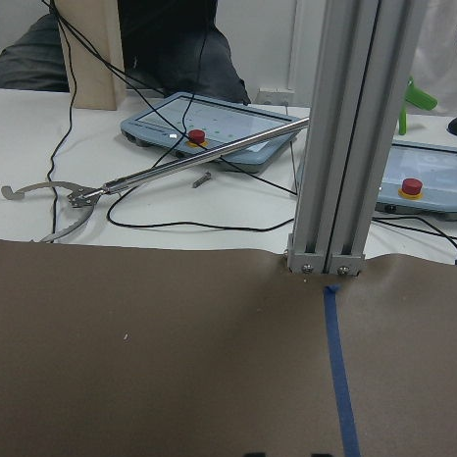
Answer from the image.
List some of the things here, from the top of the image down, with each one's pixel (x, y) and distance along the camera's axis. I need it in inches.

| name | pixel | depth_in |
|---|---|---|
| aluminum extrusion post | [368, 47] | 11.8 |
| metal reacher grabber | [84, 199] | 25.7 |

